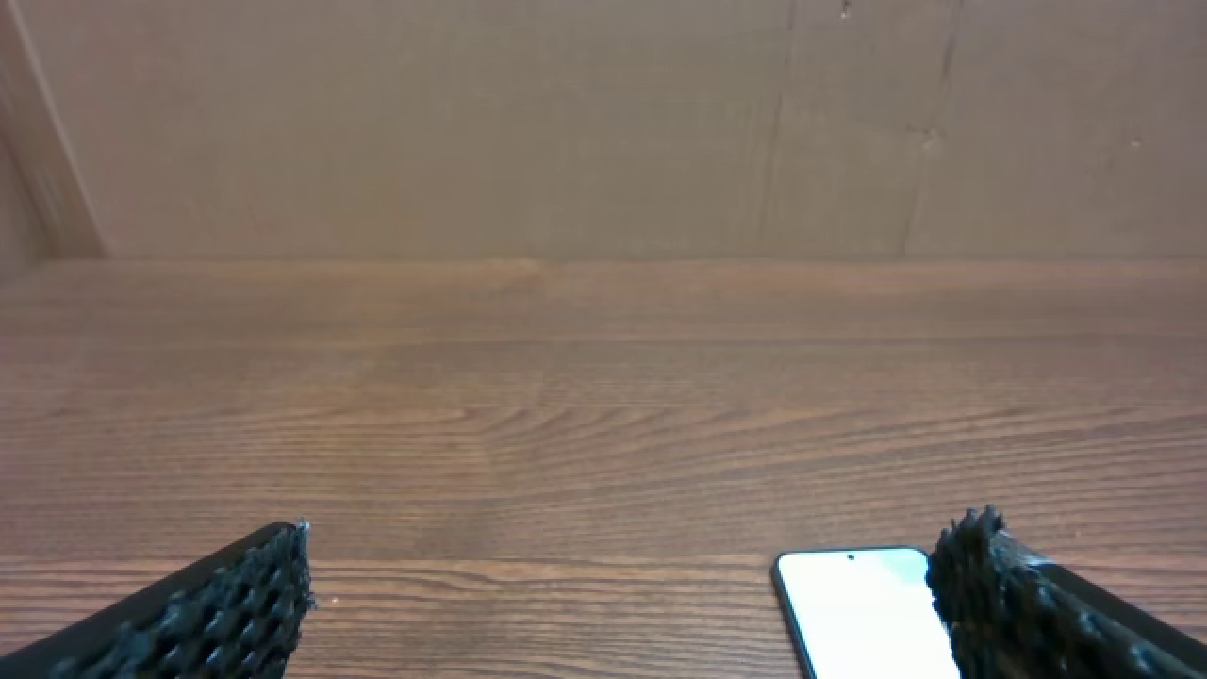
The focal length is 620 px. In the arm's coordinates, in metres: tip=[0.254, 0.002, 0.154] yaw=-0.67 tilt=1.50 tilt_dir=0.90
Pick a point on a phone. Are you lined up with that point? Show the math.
Phone: at (864, 625)
Going straight down, the gripper lands: below the image
Gap right in the image ≈ 0.117 m
Gap up in the image ≈ 0.104 m
Image right, in the arm's axes = (cos(yaw), sin(yaw)) = (cos(-0.67), sin(-0.67)) = (0.784, -0.621)
Image up, in the arm's axes = (-sin(yaw), cos(yaw)) = (0.621, 0.784)
Move = gap right * image right + gap up * image up = 0.117 * (0.784, -0.621) + 0.104 * (0.621, 0.784) = (0.156, 0.009) m
New position = tip + move = (0.254, 0.002) + (0.156, 0.009) = (0.410, 0.011) m
Distance to move = sqrt(0.156^2 + 0.009^2) = 0.156 m
Lined up (within 0.02 m)? 0.156 >= 0.02, so no
